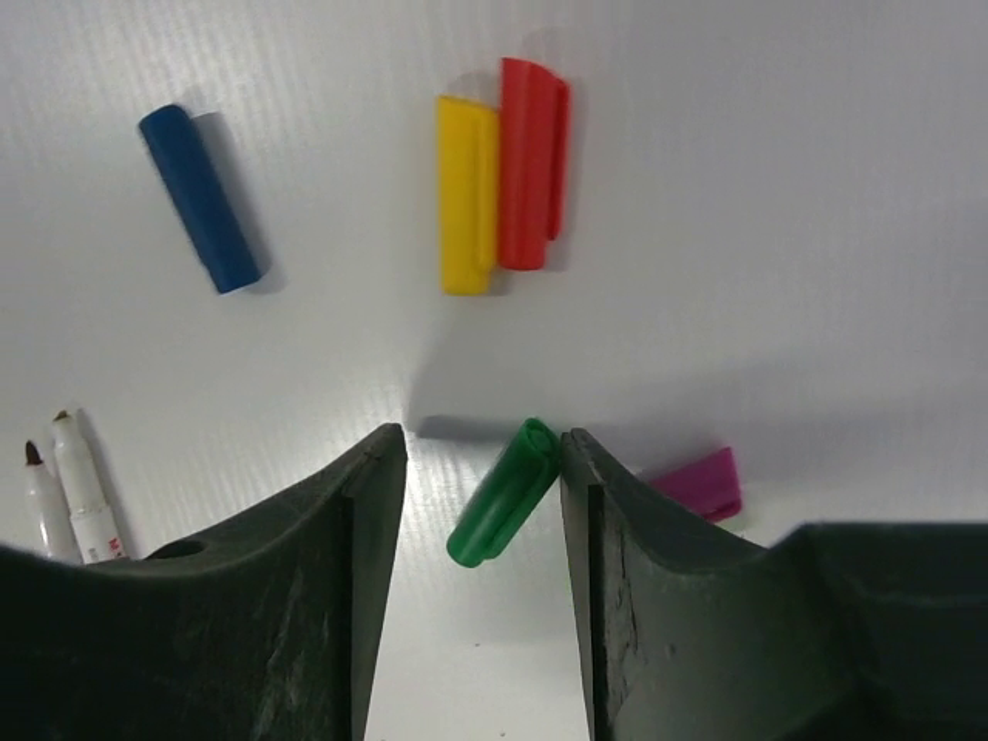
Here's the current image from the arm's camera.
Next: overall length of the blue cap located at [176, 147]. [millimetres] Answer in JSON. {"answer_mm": 41}
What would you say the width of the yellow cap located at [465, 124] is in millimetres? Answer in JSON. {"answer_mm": 12}
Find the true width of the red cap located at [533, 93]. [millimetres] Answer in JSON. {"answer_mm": 14}
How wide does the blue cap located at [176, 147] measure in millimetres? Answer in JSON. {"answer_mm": 11}
